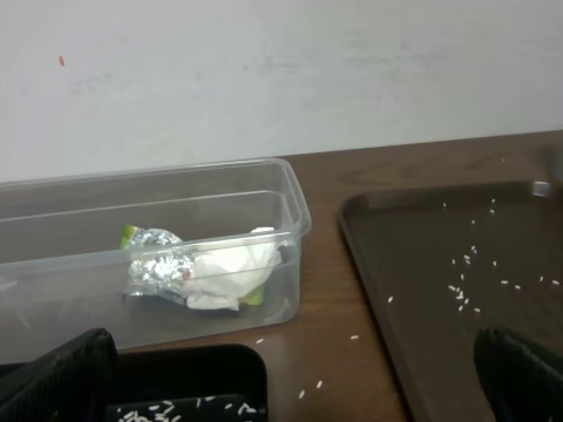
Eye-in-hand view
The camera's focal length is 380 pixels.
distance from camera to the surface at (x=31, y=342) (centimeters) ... 29
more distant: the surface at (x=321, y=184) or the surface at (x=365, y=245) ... surface at (x=321, y=184)
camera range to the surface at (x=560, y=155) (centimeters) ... 51
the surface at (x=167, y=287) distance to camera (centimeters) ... 28
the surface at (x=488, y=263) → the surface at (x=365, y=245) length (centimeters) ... 12
